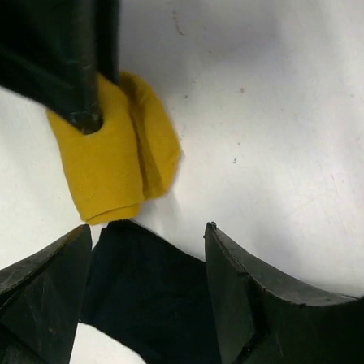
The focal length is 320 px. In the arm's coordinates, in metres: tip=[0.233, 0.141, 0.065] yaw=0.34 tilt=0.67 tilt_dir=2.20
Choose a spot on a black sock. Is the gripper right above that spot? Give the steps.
Black sock: pixel (151, 293)
Where the gripper would land: (169, 201)
Error right in the picture ~ -0.011 m
Error up in the picture ~ -0.061 m
Picture right, in the arm's axes = (cos(yaw), sin(yaw)) = (cos(0.34), sin(0.34)) = (0.943, 0.333)
Picture up, in the arm's axes = (-sin(yaw), cos(yaw)) = (-0.333, 0.943)
Move = error right * picture right + error up * picture up = -0.011 * (0.943, 0.333) + (-0.061) * (-0.333, 0.943) = (0.010, -0.061) m
New position = tip + move = (0.233, 0.141) + (0.010, -0.061) = (0.243, 0.080) m
Length of the move = sqrt(0.010**2 + (-0.061)**2) = 0.062 m
Lined up (within 0.02 m)? 0.062 >= 0.02, so no
